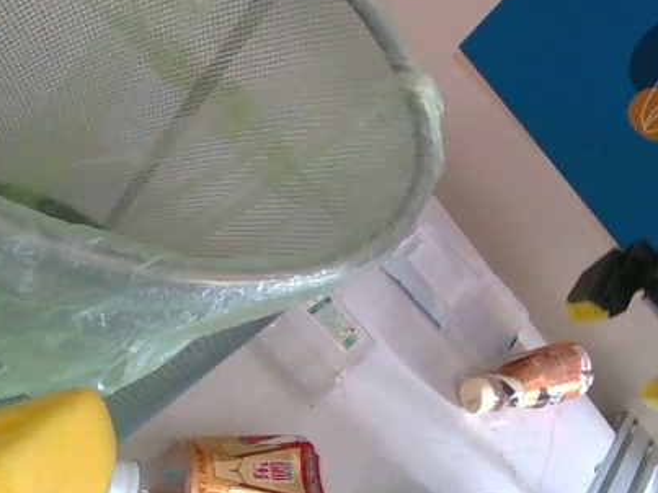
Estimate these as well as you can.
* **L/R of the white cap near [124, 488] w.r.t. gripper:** Left.
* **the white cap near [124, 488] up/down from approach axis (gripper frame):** 9.0 inches down.
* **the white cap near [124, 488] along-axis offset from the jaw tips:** 6.7 inches.
